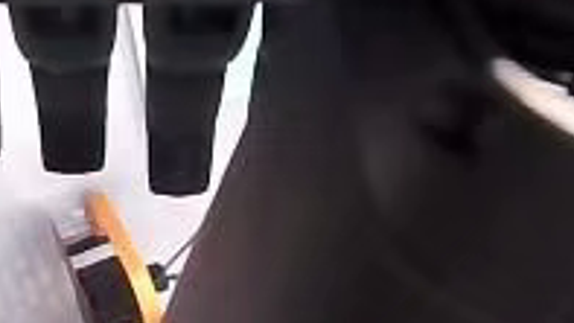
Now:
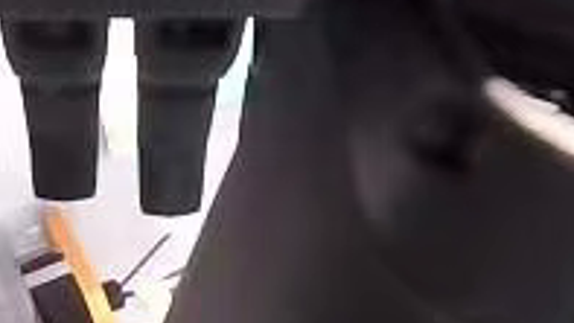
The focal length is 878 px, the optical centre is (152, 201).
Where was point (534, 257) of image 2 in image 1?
[541, 241]
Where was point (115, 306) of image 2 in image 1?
on the gripper
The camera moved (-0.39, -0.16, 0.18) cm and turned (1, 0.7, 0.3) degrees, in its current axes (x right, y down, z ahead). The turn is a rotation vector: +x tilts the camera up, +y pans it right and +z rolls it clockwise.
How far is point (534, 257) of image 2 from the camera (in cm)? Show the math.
Match in image 1: (541, 241)
Lens distortion: small
Without the rotation = (541, 241) rotated by (-1, -0.7, -0.3) degrees = (529, 254)
Shift in x = 529 − 534 = -5 px, too small to triangulate
Depth by eye ≈ 68.8 cm
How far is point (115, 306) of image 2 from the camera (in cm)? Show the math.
Match in image 1: it moves with the camera, so can't triangulate
Depth by eye ≈ 7.0 cm
